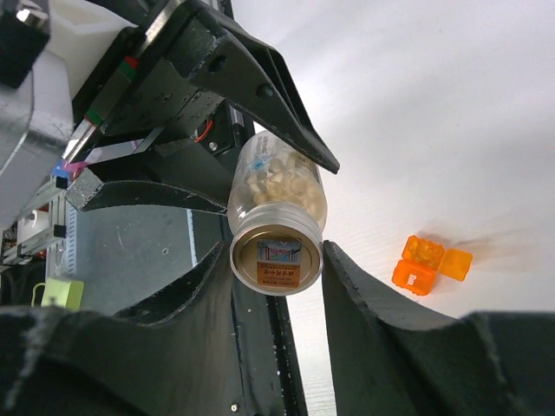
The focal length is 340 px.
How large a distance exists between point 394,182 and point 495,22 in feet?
0.72

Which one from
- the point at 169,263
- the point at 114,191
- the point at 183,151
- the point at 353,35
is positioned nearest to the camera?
the point at 114,191

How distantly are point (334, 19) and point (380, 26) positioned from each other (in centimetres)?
7.9

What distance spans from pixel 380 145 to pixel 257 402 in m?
0.37

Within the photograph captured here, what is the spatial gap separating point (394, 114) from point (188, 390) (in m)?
0.43

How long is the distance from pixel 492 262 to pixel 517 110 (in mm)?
167

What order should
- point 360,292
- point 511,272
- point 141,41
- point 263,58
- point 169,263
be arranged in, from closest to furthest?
point 360,292 → point 141,41 → point 263,58 → point 511,272 → point 169,263

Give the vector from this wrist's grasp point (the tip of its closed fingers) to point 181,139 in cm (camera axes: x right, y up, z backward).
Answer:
(-6.0, 6.0, -5.7)

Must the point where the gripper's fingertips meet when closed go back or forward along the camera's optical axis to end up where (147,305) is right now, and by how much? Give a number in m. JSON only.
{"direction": "back", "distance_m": 0.069}

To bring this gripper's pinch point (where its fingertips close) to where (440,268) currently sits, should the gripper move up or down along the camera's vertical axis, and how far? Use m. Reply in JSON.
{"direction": "down", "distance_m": 0.044}

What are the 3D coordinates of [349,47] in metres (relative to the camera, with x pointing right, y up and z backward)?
(0.099, 0.236, -0.489)

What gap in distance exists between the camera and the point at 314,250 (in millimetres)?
138

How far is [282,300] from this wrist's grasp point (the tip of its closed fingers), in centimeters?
33.1

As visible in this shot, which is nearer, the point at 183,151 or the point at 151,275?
the point at 183,151

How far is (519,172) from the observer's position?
1.150 feet

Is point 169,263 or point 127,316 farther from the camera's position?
point 169,263

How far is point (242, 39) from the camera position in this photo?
14.7cm

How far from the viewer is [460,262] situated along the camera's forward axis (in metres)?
0.32

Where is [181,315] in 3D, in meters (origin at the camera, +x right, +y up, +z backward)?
(-0.021, -0.022, -0.072)

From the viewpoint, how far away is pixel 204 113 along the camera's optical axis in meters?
0.20

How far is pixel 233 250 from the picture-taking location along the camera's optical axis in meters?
0.13

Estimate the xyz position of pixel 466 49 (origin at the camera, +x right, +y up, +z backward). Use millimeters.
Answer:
(223, 193, -405)

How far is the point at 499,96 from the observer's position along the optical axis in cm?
37.5

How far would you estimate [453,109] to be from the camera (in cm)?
39.7

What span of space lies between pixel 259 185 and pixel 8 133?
0.10 meters

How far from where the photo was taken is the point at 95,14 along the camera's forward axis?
10.6 centimetres

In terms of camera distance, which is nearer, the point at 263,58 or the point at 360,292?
the point at 360,292
